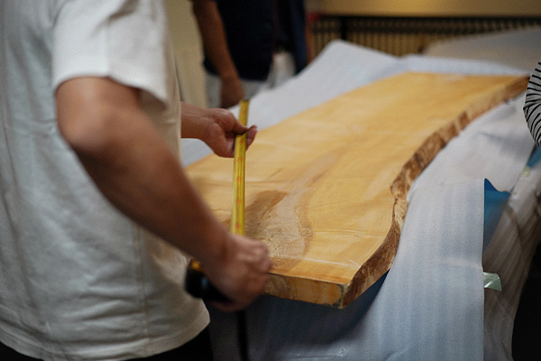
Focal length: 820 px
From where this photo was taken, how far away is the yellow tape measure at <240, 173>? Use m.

1.960 metres.

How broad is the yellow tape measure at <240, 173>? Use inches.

1.2 inches.

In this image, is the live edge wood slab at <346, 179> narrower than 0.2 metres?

No.

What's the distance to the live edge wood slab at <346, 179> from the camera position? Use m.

2.449 metres.

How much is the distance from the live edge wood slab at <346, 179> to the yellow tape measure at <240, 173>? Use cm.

57.3 centimetres.

